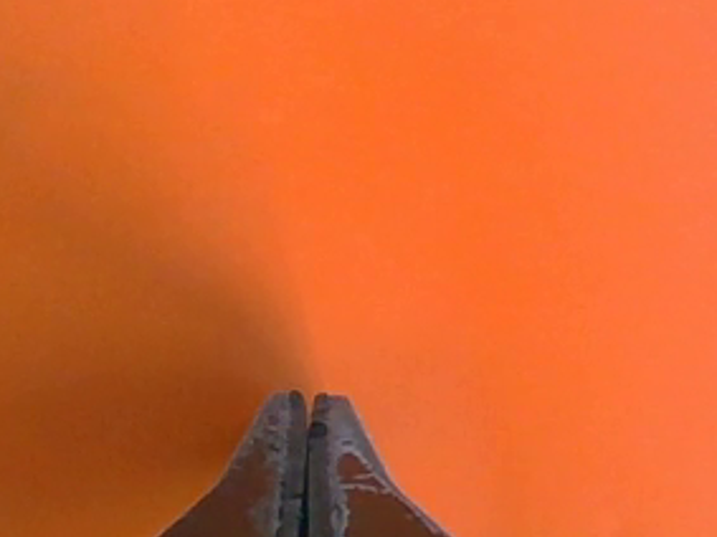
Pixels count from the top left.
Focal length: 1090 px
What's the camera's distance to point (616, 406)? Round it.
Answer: Point (616, 406) sits about 7 in away.
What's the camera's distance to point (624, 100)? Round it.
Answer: Point (624, 100) sits about 7 in away.
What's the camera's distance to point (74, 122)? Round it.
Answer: Point (74, 122) sits about 6 in away.
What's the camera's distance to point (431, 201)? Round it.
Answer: Point (431, 201) sits about 7 in away.
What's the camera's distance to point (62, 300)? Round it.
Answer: Point (62, 300) sits about 6 in away.
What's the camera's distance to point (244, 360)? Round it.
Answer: Point (244, 360) sits about 6 in away.
